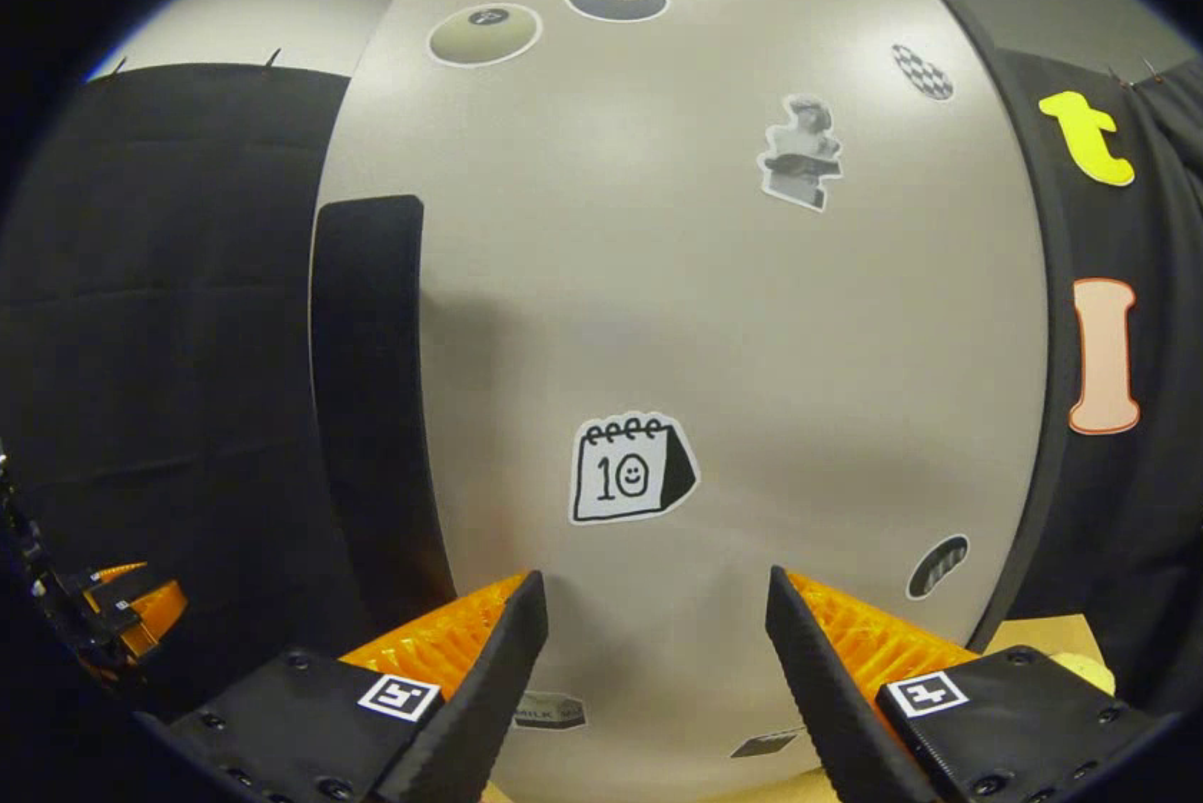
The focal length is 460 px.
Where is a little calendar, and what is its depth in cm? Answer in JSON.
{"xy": [630, 470], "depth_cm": 15.9}
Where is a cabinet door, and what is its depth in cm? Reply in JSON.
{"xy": [680, 338], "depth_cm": 15.7}
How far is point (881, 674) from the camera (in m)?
0.08
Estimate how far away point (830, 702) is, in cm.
7.5
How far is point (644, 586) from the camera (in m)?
0.17
